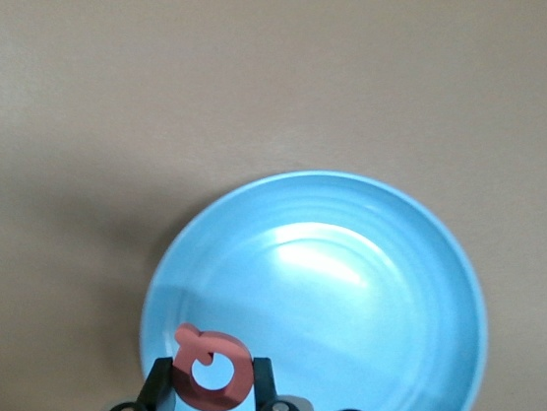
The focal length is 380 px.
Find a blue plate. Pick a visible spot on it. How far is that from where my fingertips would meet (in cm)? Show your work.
Where the fingertips would meet: pixel (213, 376), depth ~ 16.4 cm
Blue plate: pixel (325, 268), depth ~ 23.5 cm
Ahead = object depth - fingertip depth = 23.5 - 16.4 = 7.1 cm
Right of the fingertips ~ 6.4 cm
Down from the fingertips ~ -4.1 cm
Distance = sqrt(ahead**2 + right**2 + down**2) = sqrt(7.1**2 + 6.4**2 + (-4.1)**2) = 10.4 cm
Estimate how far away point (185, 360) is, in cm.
15.1
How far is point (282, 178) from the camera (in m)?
0.209
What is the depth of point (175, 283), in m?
0.223
